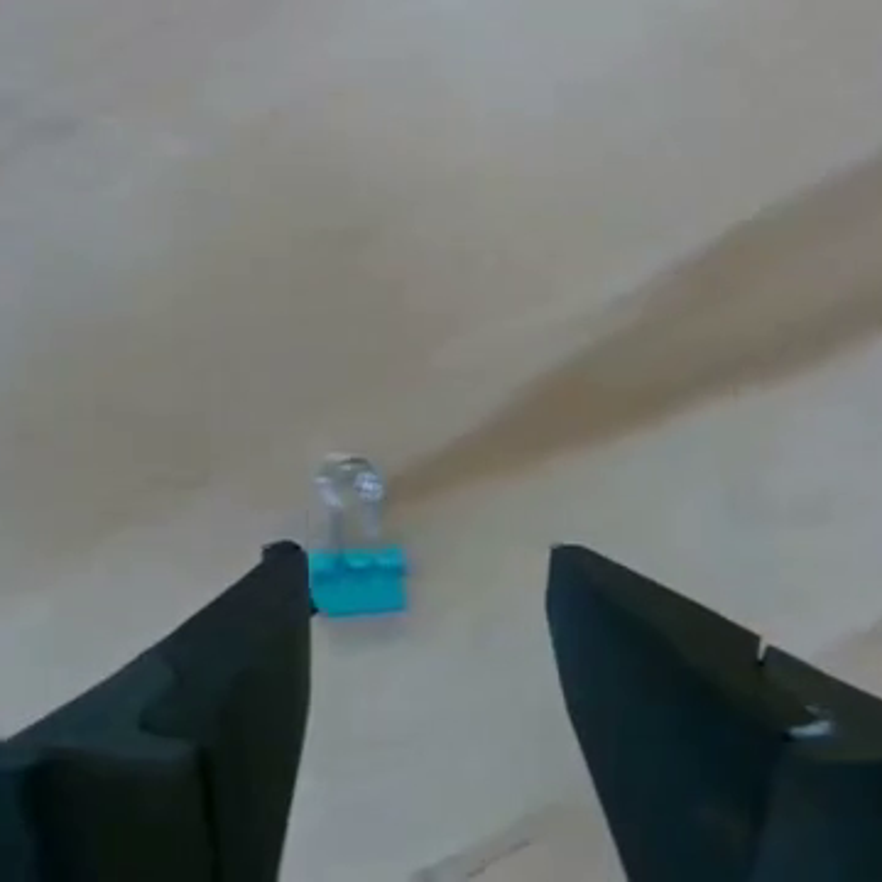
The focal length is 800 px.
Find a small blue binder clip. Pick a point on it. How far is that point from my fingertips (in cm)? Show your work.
Where the fingertips would meet: at (446, 586), depth ≈ 11.0 cm
Small blue binder clip: at (358, 564), depth ≈ 13.4 cm
Forward = object depth - fingertip depth = 13.4 - 11.0 = 2.4 cm
Right of the fingertips ≈ -1.2 cm
Down from the fingertips ≈ 0.1 cm
Total distance = sqrt(forward^2 + right^2 + down^2) = sqrt(2.4^2 + (-1.2)^2 + 0.1^2) = 2.7 cm
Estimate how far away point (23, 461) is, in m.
0.127
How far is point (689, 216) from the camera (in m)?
0.129
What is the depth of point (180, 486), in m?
0.131
